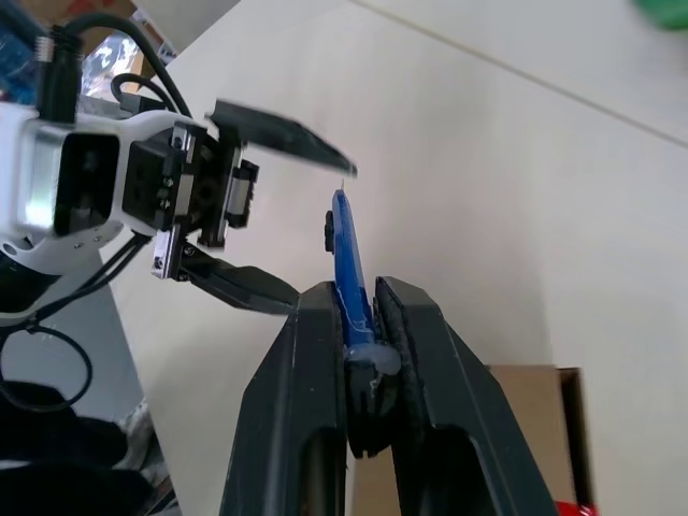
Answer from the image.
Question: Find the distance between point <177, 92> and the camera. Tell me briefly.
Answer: Point <177, 92> lies at roughly 9.2 inches from the camera.

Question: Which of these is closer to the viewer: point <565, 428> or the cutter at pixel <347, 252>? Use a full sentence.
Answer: Depth-wise, of point <565, 428> and the cutter at pixel <347, 252>, the nearer is the cutter at pixel <347, 252>.

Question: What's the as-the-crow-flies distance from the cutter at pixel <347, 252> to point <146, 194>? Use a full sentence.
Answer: The actual distance between the cutter at pixel <347, 252> and point <146, 194> is close to 4.9 inches.

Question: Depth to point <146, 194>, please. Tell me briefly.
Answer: Point <146, 194> lies at roughly 7.3 inches from the camera.

